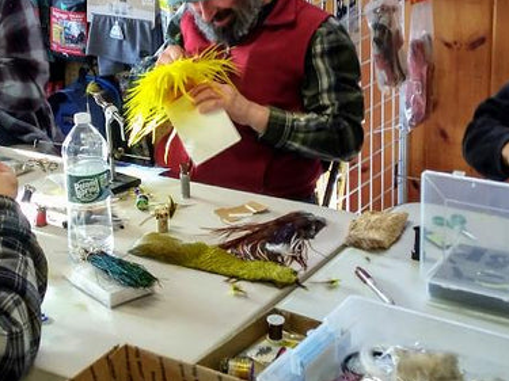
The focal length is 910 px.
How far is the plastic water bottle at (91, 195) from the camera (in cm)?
208.2
